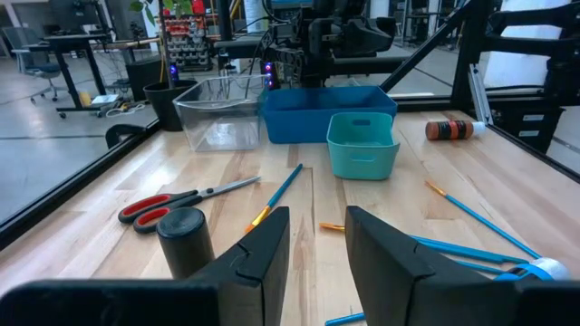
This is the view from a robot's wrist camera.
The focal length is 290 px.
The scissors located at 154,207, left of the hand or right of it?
I'd say left.
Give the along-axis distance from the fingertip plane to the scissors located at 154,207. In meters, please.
0.246 meters along the approach axis.
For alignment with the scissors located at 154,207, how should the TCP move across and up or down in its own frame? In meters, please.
It's 0.193 meters left and 0.128 meters down.
